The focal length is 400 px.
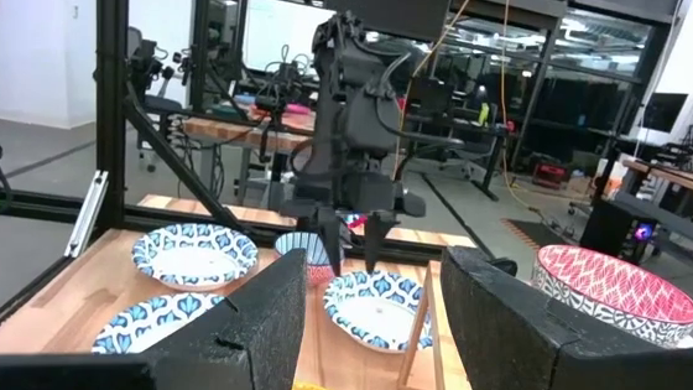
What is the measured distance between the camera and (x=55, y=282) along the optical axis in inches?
22.37

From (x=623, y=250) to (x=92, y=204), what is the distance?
3.933 meters

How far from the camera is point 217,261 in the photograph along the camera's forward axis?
69.0 cm

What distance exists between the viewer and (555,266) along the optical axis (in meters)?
0.369

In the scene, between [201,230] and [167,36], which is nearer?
[201,230]

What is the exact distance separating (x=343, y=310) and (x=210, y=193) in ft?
1.138

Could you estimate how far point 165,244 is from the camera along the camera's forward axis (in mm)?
681

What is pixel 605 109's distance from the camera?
4.710 m

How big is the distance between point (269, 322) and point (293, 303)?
0.018 metres

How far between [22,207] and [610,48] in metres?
5.592

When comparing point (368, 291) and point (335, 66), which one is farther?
point (368, 291)

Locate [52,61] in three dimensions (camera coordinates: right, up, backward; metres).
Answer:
(-2.631, 1.196, -3.639)

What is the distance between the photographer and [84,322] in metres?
0.501

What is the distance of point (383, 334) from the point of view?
57.1 centimetres

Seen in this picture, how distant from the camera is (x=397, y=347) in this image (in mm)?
537

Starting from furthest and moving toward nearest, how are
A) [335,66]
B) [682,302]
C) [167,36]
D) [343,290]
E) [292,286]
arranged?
[167,36] > [343,290] > [335,66] > [682,302] > [292,286]

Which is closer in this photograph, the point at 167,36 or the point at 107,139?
the point at 107,139

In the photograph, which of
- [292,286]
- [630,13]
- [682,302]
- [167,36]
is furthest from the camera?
[630,13]

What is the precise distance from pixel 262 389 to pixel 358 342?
1.696ft

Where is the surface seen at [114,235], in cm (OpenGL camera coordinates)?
(-42.1, -7.4, -73.3)

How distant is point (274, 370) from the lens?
2.77 inches

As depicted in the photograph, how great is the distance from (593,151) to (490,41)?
1.805 metres

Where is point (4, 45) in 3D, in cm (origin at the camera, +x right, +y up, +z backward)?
(-296.7, 129.7, -353.6)
